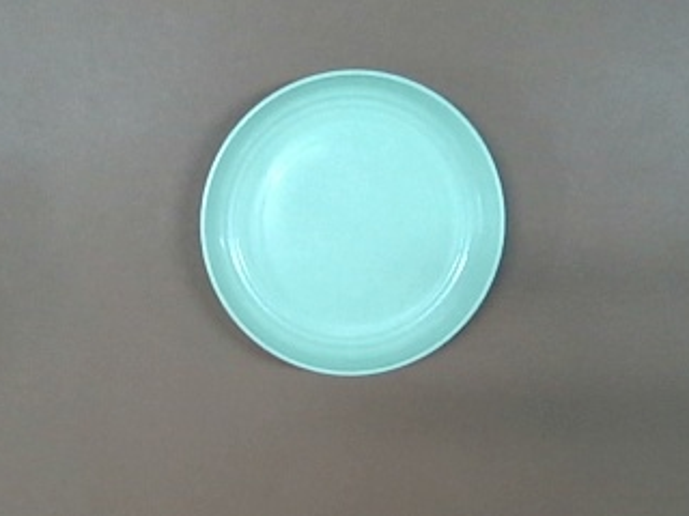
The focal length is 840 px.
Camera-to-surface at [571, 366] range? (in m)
0.599 meters

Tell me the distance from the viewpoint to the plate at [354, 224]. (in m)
0.574 meters

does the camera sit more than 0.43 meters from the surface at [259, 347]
yes

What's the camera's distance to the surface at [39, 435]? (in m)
0.581 meters

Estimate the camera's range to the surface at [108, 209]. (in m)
0.568 meters

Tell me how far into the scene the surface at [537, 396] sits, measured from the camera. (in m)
0.600 meters

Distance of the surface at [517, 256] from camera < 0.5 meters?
no

